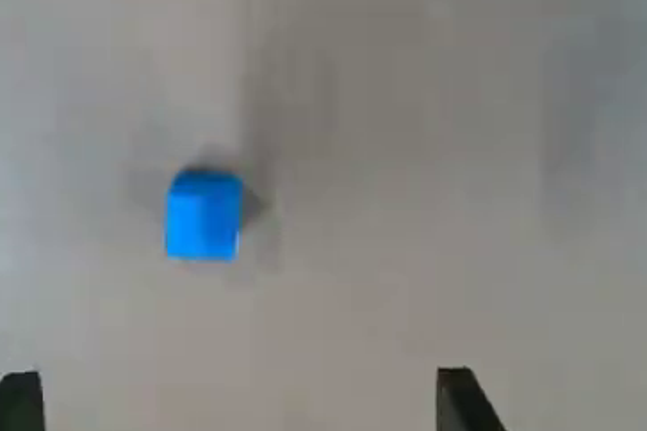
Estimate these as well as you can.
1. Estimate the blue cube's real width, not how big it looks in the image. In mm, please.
~21 mm.
